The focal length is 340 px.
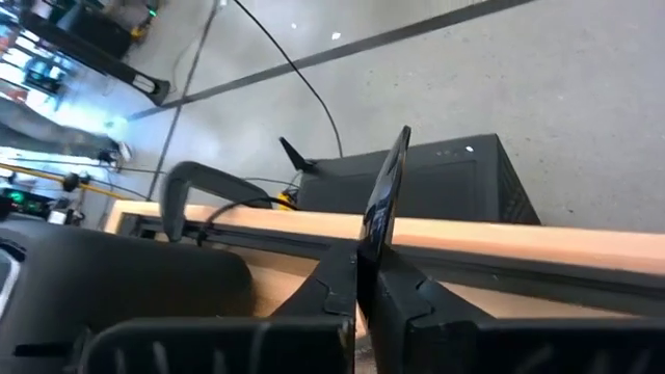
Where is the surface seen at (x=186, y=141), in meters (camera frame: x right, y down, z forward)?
(-0.991, -0.335, 2.335)

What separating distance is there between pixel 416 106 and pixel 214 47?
193.7cm

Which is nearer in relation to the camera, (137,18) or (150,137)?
(150,137)

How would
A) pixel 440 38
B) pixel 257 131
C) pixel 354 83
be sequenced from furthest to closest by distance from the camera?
pixel 257 131, pixel 354 83, pixel 440 38

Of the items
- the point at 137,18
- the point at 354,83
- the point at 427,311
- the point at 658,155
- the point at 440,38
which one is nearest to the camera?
the point at 427,311

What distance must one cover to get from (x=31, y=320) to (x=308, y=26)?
1.981 m

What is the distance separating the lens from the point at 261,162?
1743 mm

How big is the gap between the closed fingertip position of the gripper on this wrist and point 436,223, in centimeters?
14.0

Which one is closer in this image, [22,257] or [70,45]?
[22,257]

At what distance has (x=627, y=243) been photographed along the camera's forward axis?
0.549 ft

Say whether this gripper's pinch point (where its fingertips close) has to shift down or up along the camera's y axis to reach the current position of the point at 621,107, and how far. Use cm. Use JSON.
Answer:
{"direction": "up", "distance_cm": 23.8}

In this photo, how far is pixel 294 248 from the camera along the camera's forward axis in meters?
0.294

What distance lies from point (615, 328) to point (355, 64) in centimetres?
164.0

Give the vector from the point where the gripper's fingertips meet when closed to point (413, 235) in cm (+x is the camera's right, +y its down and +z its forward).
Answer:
(4.8, 1.3, 12.6)

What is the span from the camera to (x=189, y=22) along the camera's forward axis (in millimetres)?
3072

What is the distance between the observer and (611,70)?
36.67 inches

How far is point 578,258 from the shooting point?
17.4cm

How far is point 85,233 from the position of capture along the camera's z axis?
223mm

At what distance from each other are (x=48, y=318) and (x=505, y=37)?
4.491ft

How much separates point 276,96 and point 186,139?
87.4 centimetres

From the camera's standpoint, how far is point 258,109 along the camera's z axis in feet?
6.340

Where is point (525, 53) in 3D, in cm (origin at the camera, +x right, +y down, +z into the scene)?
(64.0, -44.7, 109.4)

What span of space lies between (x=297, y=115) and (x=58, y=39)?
221.9 cm

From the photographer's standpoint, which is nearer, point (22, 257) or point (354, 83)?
point (22, 257)

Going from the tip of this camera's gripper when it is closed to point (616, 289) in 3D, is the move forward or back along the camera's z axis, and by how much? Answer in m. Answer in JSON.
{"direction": "forward", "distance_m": 0.050}

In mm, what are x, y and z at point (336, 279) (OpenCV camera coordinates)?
(1, 20, 74)

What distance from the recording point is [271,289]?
1.049 feet
